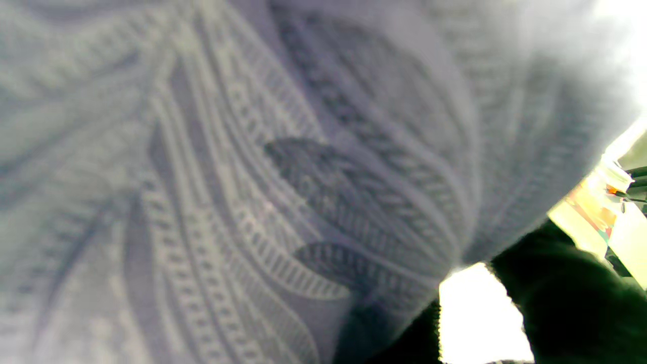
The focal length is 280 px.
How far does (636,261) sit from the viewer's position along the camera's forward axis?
49.67 inches
